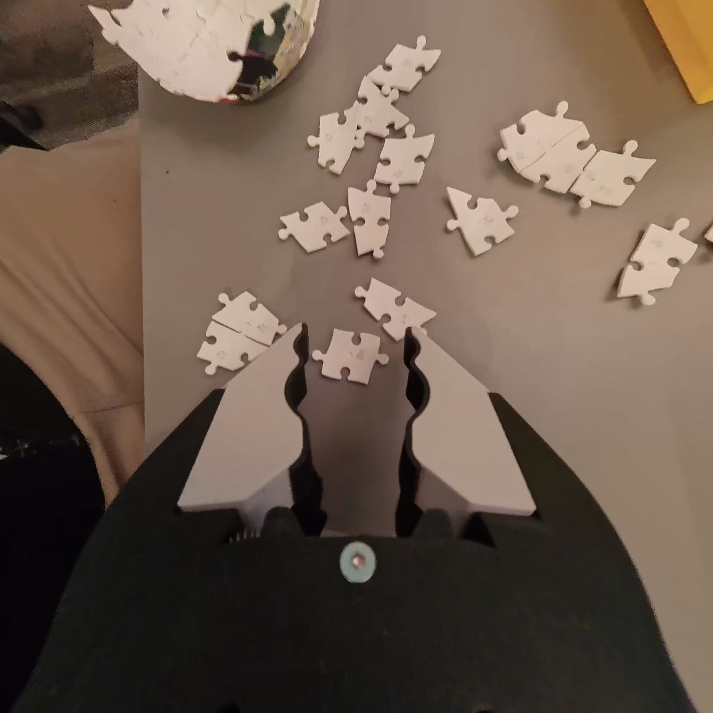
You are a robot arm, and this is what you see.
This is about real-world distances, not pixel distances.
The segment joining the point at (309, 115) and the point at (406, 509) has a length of two hundred thirty-nine millimetres.
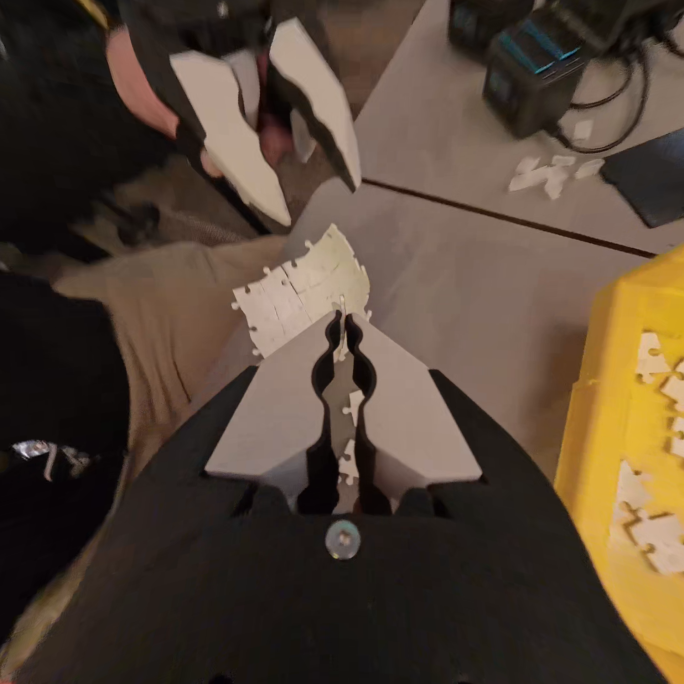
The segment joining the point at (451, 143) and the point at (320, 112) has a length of one hundred ninety-six millimetres.
